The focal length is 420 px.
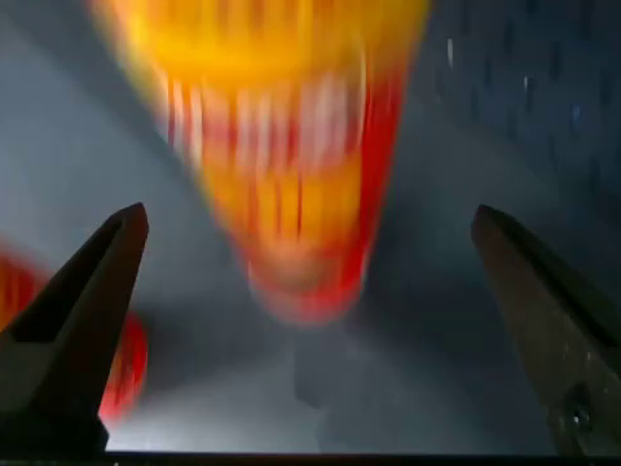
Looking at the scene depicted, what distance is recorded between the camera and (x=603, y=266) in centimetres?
23.3

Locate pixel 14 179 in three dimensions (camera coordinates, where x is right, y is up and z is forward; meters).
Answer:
(-0.191, 0.035, 0.257)

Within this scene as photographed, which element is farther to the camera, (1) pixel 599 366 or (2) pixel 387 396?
(2) pixel 387 396

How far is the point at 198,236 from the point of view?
240 millimetres

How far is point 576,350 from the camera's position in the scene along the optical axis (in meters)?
0.08

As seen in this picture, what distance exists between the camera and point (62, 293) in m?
0.08

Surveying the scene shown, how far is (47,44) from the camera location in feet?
1.01

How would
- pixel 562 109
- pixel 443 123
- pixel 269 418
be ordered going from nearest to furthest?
pixel 269 418
pixel 562 109
pixel 443 123

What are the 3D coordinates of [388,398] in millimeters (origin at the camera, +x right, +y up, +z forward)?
(36, -78, 203)

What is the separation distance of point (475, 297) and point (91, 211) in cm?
22.3

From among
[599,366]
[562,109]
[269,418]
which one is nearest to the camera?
[599,366]

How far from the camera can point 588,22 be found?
7.73 inches

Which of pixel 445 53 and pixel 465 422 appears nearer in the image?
pixel 465 422

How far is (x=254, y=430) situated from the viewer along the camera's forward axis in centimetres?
19.6

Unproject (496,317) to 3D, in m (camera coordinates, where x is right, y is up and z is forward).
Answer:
(0.092, -0.042, 0.219)

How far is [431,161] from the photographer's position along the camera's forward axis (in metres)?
0.26

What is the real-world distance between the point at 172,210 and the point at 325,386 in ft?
0.43

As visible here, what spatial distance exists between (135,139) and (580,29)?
9.76 inches

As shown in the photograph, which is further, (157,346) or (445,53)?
(445,53)

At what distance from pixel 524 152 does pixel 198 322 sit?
213 mm

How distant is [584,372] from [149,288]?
0.20 m

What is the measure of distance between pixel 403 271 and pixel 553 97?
12.0cm

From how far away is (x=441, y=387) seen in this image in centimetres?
20.5
